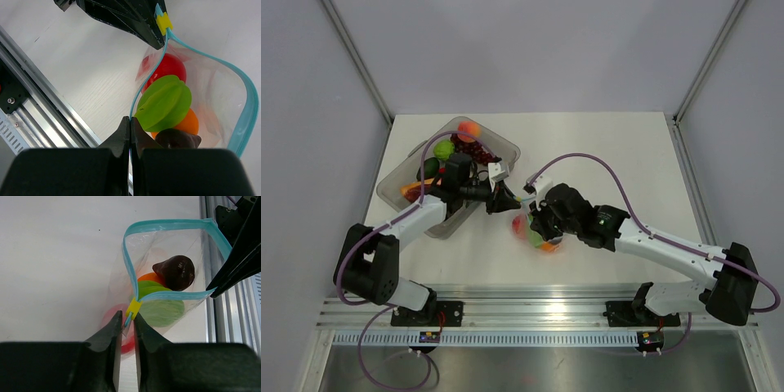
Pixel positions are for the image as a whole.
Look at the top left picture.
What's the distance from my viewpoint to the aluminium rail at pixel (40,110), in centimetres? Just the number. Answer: 35.1
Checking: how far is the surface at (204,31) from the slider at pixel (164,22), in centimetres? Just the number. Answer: 20.4
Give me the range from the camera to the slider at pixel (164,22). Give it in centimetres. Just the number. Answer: 13.4
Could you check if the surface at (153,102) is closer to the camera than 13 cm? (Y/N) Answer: N
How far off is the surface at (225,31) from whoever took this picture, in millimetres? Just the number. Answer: 290
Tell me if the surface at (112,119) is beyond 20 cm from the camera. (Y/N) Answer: Y
